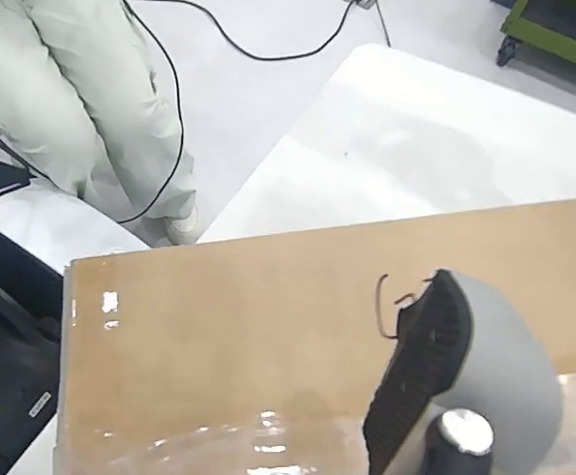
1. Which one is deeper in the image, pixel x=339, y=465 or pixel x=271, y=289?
I'd go with pixel x=271, y=289.
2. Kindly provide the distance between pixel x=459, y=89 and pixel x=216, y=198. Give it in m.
It comes to 0.702 meters.
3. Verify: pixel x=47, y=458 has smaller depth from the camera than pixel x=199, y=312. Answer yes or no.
No
